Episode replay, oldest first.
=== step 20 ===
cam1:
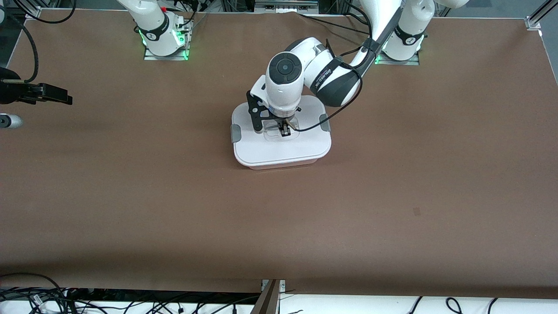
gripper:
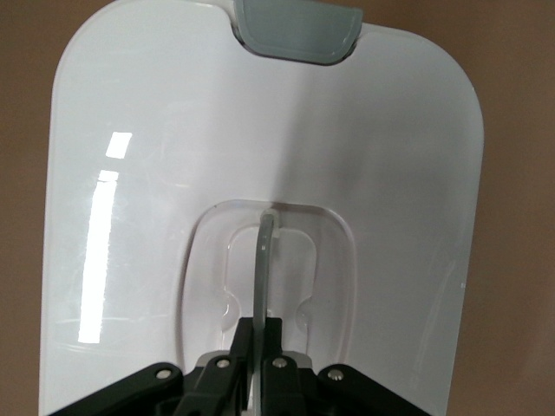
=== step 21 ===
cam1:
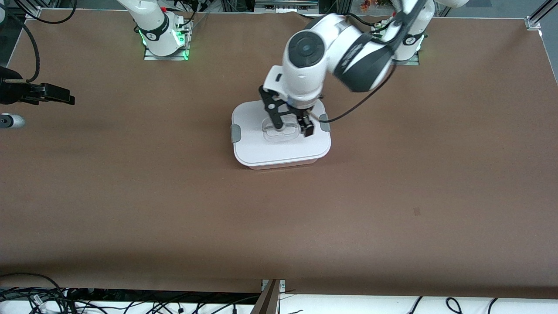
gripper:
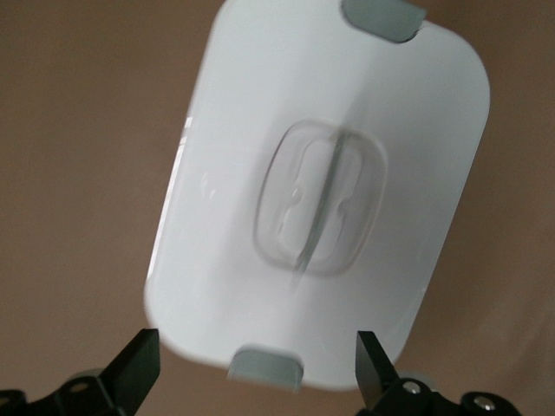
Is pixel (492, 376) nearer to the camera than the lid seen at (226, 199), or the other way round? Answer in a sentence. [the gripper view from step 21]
The lid seen at (226, 199) is closest.

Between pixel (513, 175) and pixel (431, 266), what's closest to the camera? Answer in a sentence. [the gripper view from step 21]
It looks like pixel (431, 266) is nearer.

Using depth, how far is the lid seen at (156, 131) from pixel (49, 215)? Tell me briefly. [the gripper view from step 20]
Roughly 2.7 inches.

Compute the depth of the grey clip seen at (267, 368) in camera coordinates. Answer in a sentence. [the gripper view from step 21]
It's roughly 11.6 inches from the lens.

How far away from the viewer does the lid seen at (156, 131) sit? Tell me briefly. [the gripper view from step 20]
Maybe 6.8 inches.

